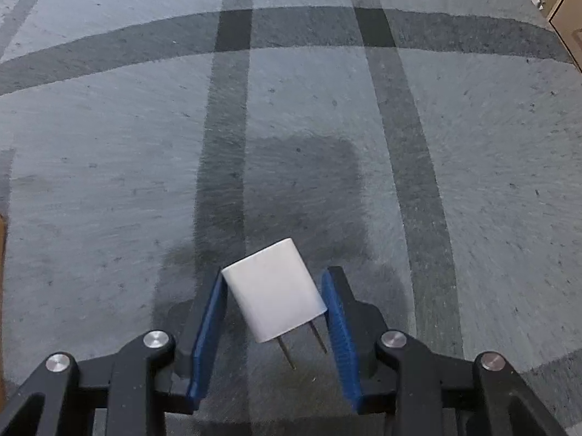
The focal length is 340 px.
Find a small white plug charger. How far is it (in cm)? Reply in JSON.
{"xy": [275, 296], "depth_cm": 10.9}
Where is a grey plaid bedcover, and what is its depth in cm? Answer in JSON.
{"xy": [309, 82], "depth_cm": 22.6}
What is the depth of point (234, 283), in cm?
11.2
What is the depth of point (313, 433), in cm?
13.6
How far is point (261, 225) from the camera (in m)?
0.185
